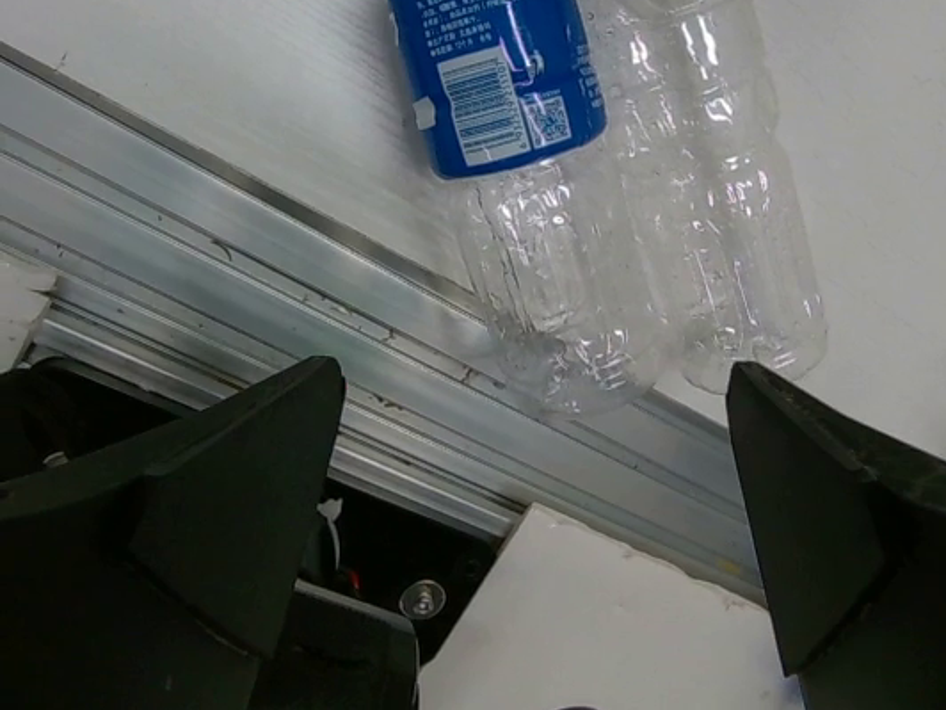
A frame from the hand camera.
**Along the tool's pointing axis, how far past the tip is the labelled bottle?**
Roughly 9.7 cm.

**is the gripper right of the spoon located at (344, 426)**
I can't see the spoon here.

